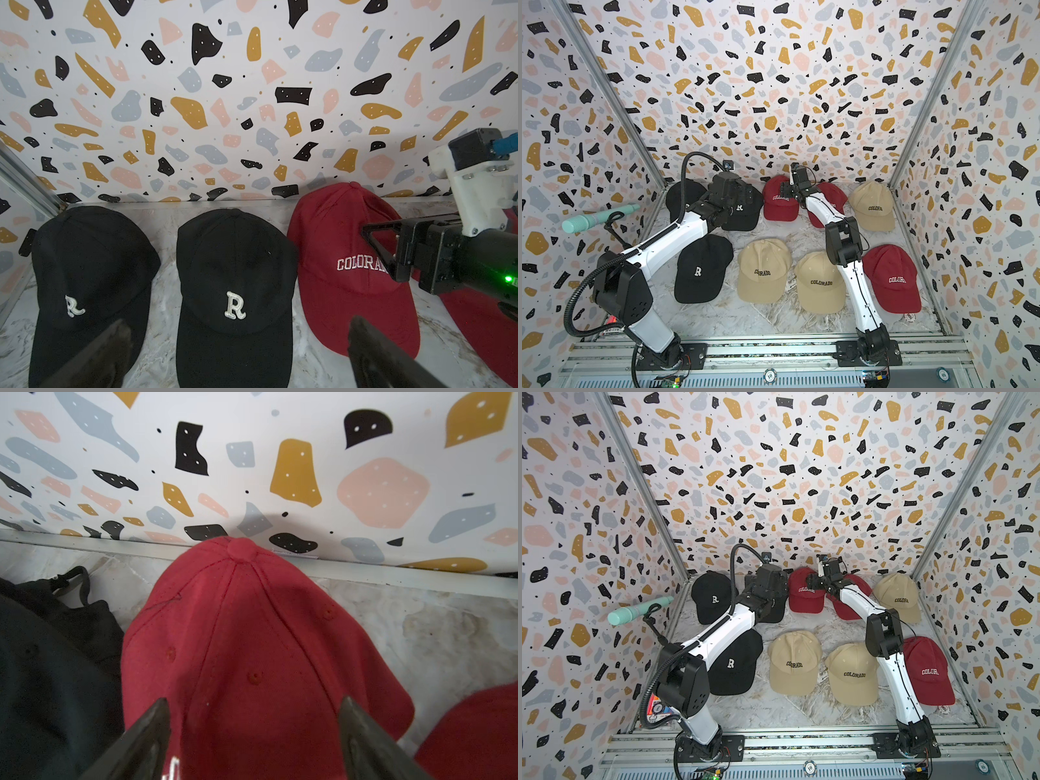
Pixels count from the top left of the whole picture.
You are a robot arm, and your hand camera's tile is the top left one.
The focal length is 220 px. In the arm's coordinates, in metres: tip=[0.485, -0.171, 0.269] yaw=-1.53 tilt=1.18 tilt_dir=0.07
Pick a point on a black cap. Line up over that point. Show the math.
Black cap: pixel (233, 265)
Where the gripper would land: (249, 380)
Offset right in the image ~ -0.015 m
Offset up in the image ~ 0.107 m
Image right, in the arm's axes = (cos(yaw), sin(yaw)) = (cos(-1.53), sin(-1.53)) = (0.041, -0.999)
Image up, in the arm's axes = (-sin(yaw), cos(yaw)) = (0.999, 0.041)
Move = offset right * image right + offset up * image up = -0.015 * (0.041, -0.999) + 0.107 * (0.999, 0.041) = (0.106, 0.019) m
Target = tip + move = (0.485, -0.171) + (0.106, 0.019) = (0.591, -0.152) m
Distance to move = sqrt(0.106**2 + 0.019**2) = 0.108 m
Lined up already (within 0.02 m)? 0.108 >= 0.02, so no
